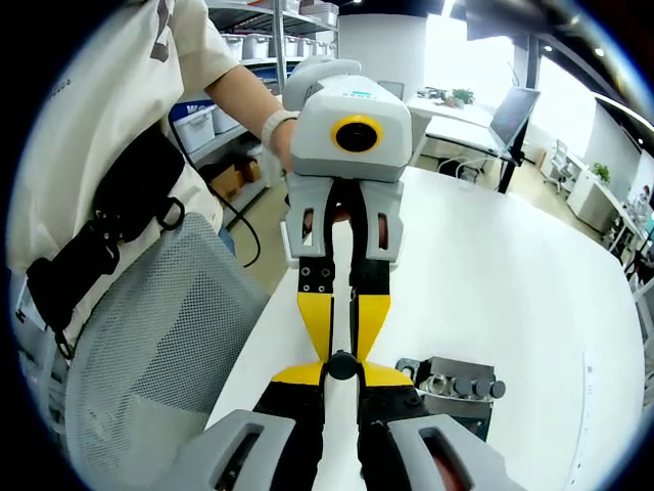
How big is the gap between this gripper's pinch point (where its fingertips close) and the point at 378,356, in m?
0.13

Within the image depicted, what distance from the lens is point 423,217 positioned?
0.40 meters

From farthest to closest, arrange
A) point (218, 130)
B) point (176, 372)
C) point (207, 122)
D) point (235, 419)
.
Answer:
point (218, 130)
point (207, 122)
point (176, 372)
point (235, 419)

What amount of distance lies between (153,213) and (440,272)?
0.39m

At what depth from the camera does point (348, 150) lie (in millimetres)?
112

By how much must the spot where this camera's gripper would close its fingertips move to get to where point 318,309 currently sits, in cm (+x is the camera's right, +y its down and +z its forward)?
(-1.6, -3.1, 0.6)

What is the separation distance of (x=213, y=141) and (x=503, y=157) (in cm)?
153.6

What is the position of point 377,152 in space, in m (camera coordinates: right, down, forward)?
(0.023, -0.061, 0.112)

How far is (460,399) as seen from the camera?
157 mm

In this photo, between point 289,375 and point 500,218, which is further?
point 500,218

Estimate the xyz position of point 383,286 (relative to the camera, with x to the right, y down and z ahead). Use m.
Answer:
(0.030, 0.018, 0.136)

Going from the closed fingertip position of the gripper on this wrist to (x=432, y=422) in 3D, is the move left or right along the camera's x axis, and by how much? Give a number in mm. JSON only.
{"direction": "right", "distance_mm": 26}

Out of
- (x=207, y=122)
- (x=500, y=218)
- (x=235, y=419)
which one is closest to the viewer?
(x=235, y=419)

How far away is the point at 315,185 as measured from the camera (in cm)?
14.6

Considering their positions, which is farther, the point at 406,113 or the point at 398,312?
the point at 398,312

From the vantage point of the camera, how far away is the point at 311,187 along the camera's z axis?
0.478 ft

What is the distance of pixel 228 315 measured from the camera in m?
0.27

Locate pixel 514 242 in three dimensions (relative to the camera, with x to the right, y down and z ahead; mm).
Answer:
(376, -35, 344)

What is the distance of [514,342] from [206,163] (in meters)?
1.97

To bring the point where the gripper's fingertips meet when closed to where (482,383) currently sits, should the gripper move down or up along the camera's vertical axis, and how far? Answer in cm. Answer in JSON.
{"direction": "down", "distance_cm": 5.4}

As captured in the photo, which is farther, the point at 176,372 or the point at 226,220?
the point at 226,220

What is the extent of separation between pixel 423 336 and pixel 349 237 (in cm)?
19.8

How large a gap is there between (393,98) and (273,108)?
17.4 centimetres

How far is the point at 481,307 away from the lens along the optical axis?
0.860 ft

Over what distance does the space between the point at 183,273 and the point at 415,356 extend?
295mm

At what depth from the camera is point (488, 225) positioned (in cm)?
37.9

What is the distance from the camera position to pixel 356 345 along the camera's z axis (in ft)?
0.43
